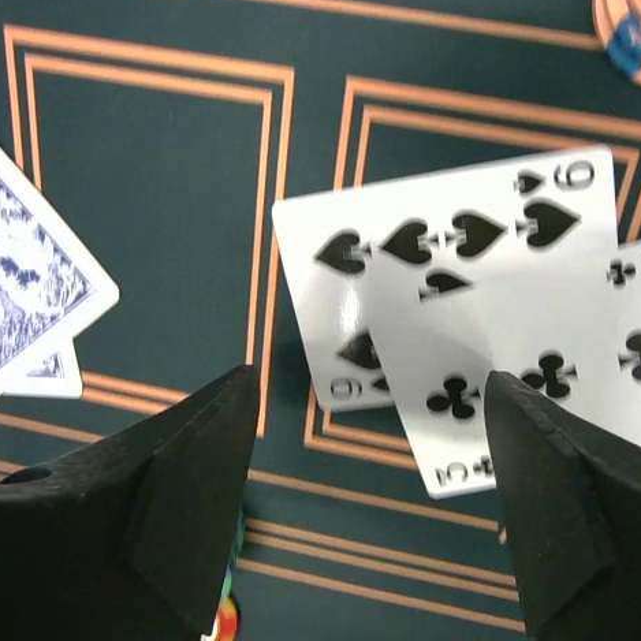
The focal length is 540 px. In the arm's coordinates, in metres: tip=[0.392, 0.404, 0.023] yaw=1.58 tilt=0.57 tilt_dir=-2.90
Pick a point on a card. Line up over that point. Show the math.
Card: at (28, 286)
Where the gripper would land: (376, 367)
Gap right in the image ≈ -0.108 m
Gap up in the image ≈ 0.020 m
Image right, in the arm's axes = (cos(yaw), sin(yaw)) = (cos(1.58), sin(1.58)) = (-0.009, 1.000)
Image up, in the arm's axes = (-sin(yaw), cos(yaw)) = (-1.000, -0.009)
Move = gap right × image right + gap up × image up = -0.108 × (-0.009, 1.000) + 0.020 × (-1.000, -0.009) = (-0.019, -0.108) m
Goal = tip + move = (0.392, 0.404) + (-0.019, -0.108) = (0.373, 0.296) m
Distance to move = √((-0.019)² + (-0.108)²) = 0.110 m
Lined up to begin with (within 0.02 m)? 0.110 ≥ 0.02, so no
